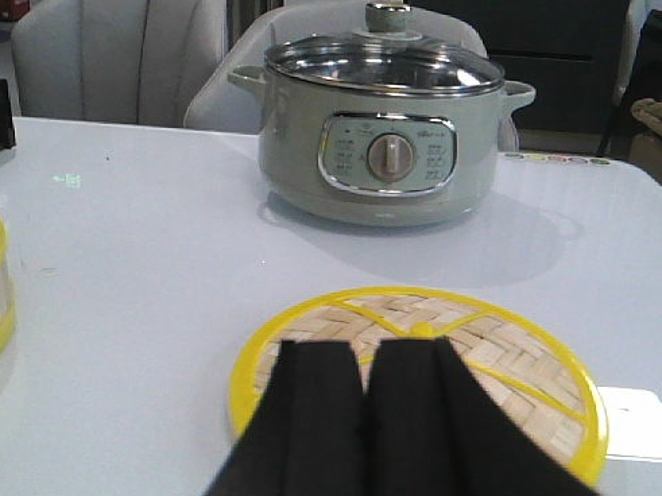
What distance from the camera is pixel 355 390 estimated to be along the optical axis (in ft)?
0.343

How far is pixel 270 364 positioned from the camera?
39.8cm

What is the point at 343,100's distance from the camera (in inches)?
21.86

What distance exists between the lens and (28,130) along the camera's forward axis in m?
0.843

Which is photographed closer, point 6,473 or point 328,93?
point 6,473

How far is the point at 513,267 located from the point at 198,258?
0.270m

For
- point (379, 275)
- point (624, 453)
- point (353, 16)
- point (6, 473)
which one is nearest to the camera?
point (6, 473)

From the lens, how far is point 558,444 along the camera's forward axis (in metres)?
0.348

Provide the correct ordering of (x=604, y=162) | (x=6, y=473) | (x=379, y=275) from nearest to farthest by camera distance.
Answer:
(x=6, y=473), (x=379, y=275), (x=604, y=162)

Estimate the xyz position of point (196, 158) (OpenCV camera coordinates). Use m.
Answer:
(-0.159, -0.106, 0.787)

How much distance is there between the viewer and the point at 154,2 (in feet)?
5.021

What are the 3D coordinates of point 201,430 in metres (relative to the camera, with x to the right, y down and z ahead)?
(-0.071, 0.101, 0.379)

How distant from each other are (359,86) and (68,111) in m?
1.172

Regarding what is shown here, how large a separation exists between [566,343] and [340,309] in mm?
166

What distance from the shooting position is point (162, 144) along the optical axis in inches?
32.32

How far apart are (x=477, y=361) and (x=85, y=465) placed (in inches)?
8.52

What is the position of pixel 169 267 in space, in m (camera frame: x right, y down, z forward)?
(-0.130, 0.015, 0.545)

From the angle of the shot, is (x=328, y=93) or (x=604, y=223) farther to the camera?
(x=604, y=223)

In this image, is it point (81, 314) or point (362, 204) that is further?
point (362, 204)

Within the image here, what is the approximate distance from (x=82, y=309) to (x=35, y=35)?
1.212 m

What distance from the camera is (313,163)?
0.586 m

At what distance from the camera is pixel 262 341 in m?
0.420

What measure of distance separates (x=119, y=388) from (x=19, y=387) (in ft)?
0.185
